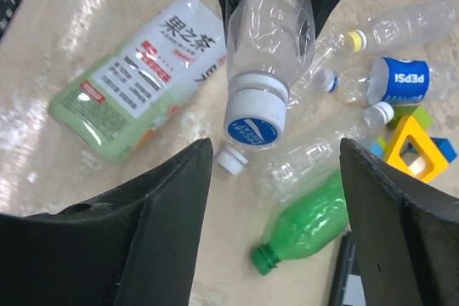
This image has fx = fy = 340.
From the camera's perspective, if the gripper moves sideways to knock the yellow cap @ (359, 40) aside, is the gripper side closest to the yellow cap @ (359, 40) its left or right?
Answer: Right
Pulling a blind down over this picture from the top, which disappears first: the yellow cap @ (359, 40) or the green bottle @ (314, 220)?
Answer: The yellow cap
